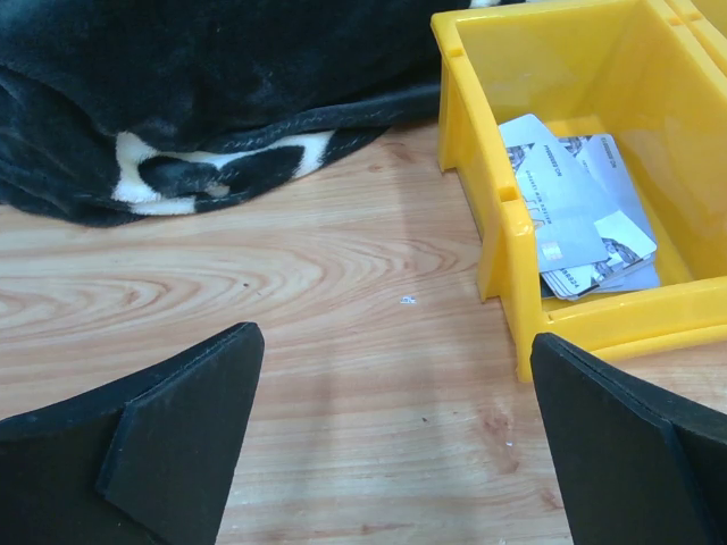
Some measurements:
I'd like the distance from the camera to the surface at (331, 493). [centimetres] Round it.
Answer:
20 cm
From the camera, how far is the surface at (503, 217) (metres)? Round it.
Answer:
0.18 m
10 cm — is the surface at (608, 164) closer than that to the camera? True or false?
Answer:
false
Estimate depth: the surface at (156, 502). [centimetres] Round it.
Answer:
10 cm
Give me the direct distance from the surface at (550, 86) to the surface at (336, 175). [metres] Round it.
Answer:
0.14 m
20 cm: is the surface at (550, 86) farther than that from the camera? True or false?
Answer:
true
